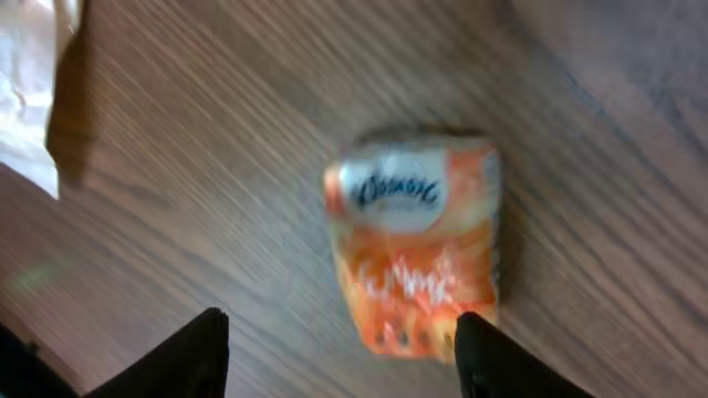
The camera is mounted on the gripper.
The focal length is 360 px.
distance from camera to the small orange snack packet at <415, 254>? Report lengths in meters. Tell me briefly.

It's about 0.115m away.

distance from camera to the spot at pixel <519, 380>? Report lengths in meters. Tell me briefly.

It's about 0.062m away.

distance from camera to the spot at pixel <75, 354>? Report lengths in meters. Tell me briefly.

It's about 0.247m away.

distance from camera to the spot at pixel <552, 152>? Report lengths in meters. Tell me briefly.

It's about 0.114m away.

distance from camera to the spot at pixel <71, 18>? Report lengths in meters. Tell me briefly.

It's about 0.149m away.

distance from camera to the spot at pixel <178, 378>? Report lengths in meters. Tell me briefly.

It's about 0.069m away.

